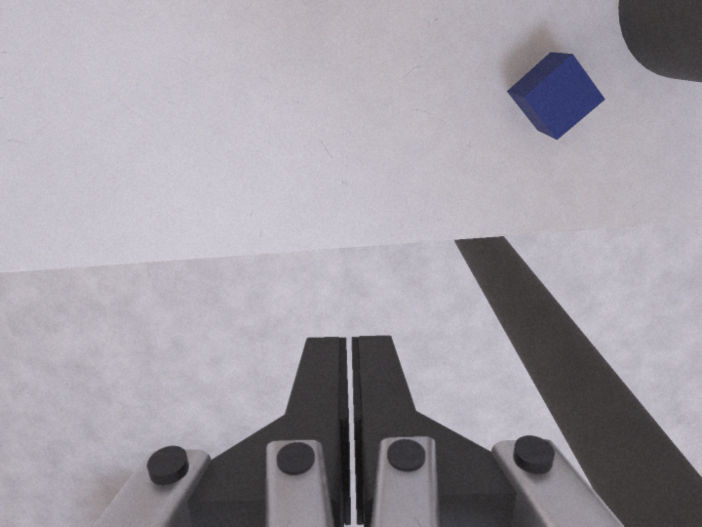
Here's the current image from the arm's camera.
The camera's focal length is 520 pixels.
Query: For this image, determine the depth of the cube at (556, 94). Tell me briefly.
Result: The distance between the lens and the cube at (556, 94) is 25.2 cm.
Query: From the camera's point of view, which is nearer: pixel (612, 350) or pixel (320, 248)? Tell me briefly.
Result: For pixel (612, 350) versus pixel (320, 248), closer to the camera is pixel (320, 248).
Query: Give me the range from the camera to pixel (215, 409). Tell me briefly.
Result: Looking through the camera, pixel (215, 409) is about 130.8 cm away.
